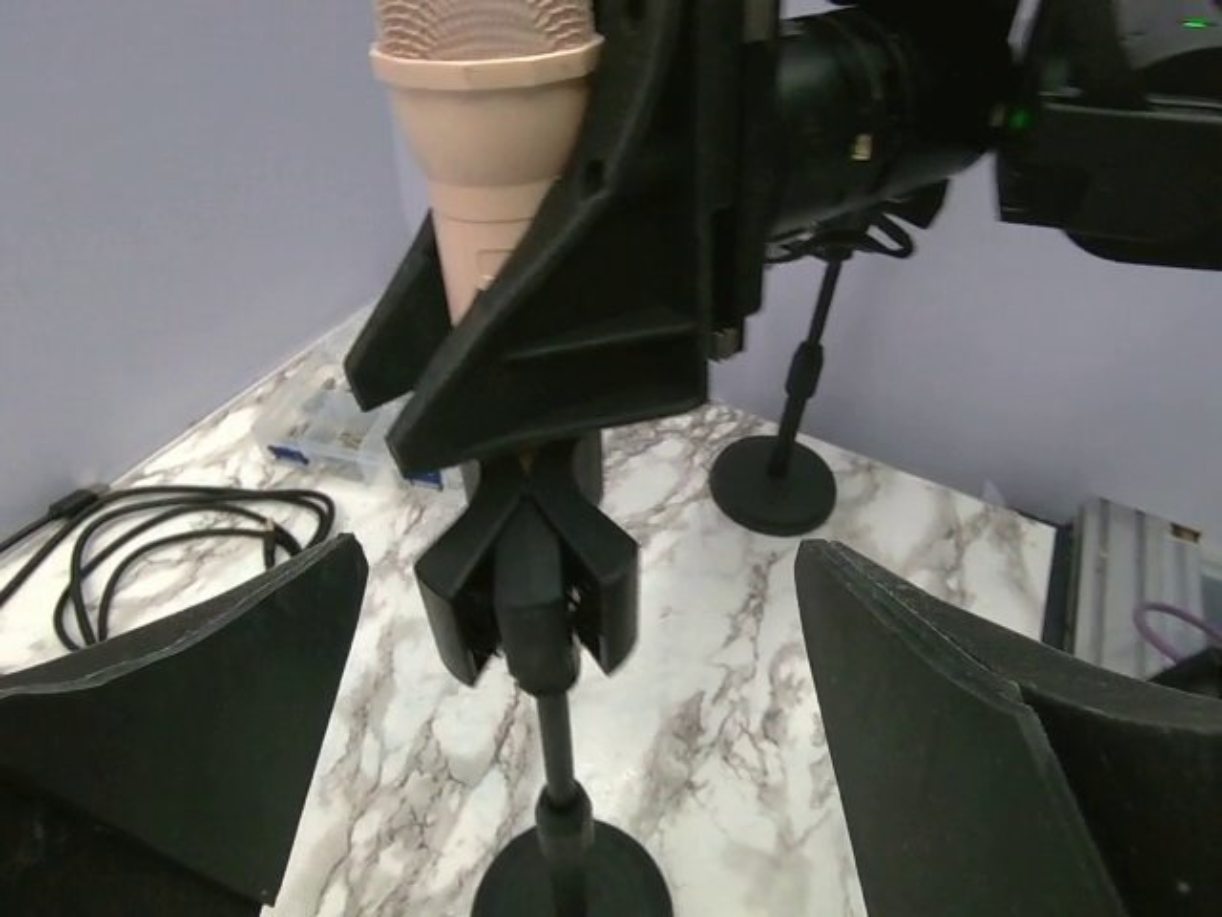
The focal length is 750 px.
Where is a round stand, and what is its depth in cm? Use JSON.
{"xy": [791, 505], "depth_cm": 62.8}
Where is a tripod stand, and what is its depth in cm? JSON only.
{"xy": [527, 581], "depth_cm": 17.5}
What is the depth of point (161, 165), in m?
0.561
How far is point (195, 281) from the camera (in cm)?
62.4
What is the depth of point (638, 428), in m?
0.702
